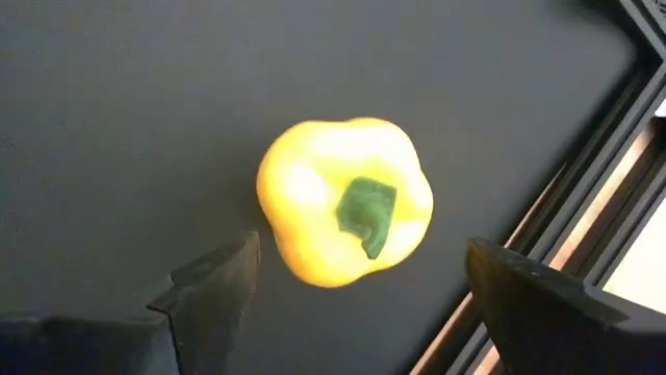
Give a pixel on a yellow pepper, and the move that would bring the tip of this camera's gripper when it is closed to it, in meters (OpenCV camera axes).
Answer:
(343,200), offset (-0.007, -0.014, 0.025)

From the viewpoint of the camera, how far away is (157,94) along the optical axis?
0.180m

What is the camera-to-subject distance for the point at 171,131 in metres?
0.184

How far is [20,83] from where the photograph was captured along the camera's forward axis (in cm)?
16.5

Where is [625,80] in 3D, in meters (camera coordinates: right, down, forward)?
(0.218, -0.082, 0.251)

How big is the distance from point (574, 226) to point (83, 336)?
28.4 cm

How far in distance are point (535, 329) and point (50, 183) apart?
0.718 ft

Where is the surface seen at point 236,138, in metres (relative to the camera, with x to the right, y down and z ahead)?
(-0.056, -0.030, 0.192)

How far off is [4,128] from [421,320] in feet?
0.867

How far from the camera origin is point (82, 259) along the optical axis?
7.12 inches

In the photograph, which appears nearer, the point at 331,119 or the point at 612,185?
the point at 331,119

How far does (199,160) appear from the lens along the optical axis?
18.9 cm

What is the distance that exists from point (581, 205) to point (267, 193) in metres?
0.227

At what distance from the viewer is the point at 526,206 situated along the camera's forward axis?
244mm

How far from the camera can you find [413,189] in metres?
0.140

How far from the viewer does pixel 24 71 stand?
0.165m

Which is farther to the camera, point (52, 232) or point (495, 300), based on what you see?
point (52, 232)

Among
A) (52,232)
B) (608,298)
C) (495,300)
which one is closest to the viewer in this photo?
(608,298)
